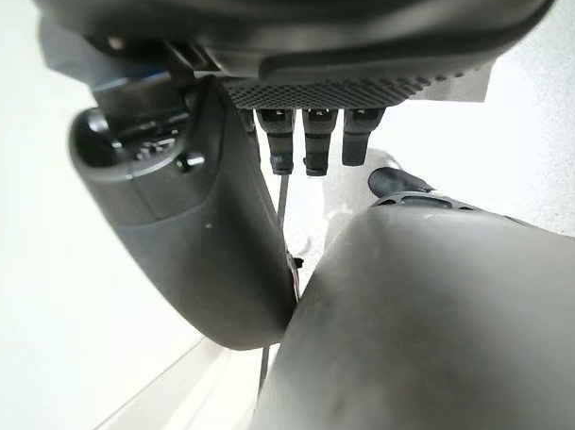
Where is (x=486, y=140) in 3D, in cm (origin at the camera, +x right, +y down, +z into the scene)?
(38.5, -14.5, 55.6)

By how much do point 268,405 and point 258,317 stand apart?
2.1 cm

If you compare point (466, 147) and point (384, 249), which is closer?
point (384, 249)

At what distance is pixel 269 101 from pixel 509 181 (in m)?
0.643

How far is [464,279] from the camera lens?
0.069 meters

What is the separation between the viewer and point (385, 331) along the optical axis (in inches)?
2.37

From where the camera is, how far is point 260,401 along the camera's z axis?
65 millimetres

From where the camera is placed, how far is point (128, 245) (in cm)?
5.5

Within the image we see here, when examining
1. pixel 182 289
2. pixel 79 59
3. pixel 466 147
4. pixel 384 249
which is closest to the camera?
pixel 79 59

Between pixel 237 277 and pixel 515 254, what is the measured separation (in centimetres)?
7.6

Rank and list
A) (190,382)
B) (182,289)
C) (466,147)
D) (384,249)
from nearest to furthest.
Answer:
(182,289) → (384,249) → (190,382) → (466,147)

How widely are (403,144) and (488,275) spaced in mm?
576

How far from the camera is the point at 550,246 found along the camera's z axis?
0.083m

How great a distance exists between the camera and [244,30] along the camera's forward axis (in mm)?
44

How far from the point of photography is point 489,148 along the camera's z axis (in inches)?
21.90

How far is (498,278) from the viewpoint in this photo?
0.223 feet

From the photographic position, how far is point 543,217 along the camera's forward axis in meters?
0.548

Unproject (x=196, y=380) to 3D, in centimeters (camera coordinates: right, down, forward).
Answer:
(-12.3, 22.4, 38.2)

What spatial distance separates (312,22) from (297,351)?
0.065m

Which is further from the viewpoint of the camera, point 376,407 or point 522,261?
point 522,261

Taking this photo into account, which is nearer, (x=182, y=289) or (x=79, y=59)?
(x=79, y=59)

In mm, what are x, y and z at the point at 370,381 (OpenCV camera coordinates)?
(15, 31, 52)
